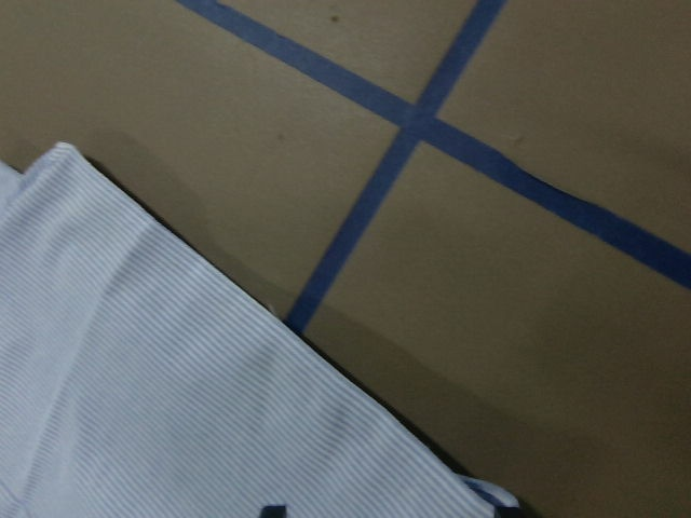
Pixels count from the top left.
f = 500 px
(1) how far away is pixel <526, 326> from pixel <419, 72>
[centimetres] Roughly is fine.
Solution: Straight line: 11 centimetres.
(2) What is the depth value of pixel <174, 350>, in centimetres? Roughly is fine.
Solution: 23 centimetres or so.
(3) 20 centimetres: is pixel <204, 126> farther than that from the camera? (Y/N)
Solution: Y.
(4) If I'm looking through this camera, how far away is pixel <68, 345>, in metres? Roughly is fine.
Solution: 0.26 metres, roughly.
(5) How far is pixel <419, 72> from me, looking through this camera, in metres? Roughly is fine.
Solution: It's roughly 0.20 metres from the lens.
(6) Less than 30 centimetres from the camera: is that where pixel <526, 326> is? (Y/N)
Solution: Y.
